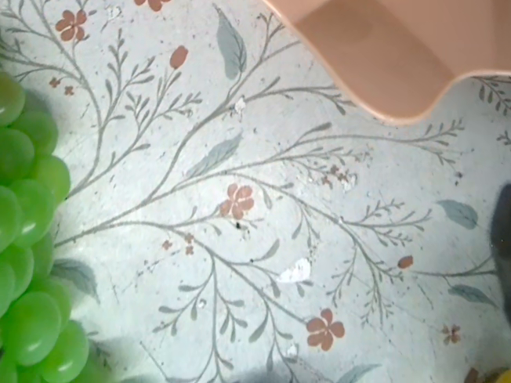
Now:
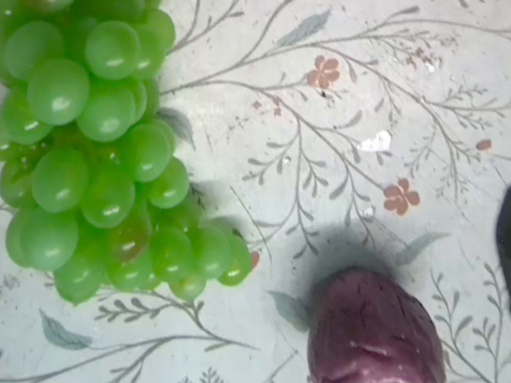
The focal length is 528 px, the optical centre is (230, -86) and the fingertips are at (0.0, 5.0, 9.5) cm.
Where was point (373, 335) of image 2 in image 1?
out of view
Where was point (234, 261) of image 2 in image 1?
out of view
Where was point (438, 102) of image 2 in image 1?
[356, 221]
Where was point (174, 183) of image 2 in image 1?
[70, 354]
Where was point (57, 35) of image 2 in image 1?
out of view
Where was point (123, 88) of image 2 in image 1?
[0, 264]
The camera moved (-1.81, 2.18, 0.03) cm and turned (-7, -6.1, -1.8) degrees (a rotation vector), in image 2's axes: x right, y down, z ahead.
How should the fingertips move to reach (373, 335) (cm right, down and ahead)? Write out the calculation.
In image 1: out of view, so can't triangulate
Depth ≈ 21.7 cm
Right of the camera ≈ 5.9 cm
Down from the camera ≈ 16.2 cm
Offset = (right, down, depth) - fingertips = (5.9, 16.2, 21.7) - (0.0, 5.0, 9.5) = (5.9, 11.2, 12.2) cm
Would closing now pinch that exact spot? no
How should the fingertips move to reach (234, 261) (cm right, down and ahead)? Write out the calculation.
In image 1: out of view, so can't triangulate
Depth ≈ 23.4 cm
Right of the camera ≈ 0.2 cm
Down from the camera ≈ 14.4 cm
Offset = (right, down, depth) - fingertips = (0.2, 14.4, 23.4) - (0.0, 5.0, 9.5) = (0.2, 9.4, 13.9) cm
Would closing now pinch that exact spot? no
